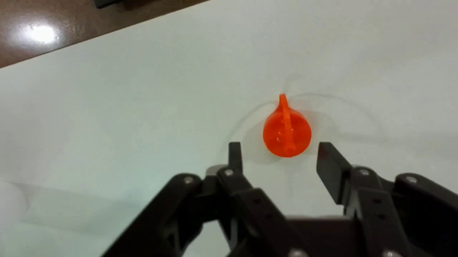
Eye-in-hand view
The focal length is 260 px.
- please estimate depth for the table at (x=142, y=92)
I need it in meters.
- 0.244 meters
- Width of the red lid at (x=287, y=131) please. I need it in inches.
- 1.6 inches
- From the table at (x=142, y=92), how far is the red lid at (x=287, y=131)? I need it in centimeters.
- 13.6 centimeters
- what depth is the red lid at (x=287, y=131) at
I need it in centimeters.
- 20.9 centimeters
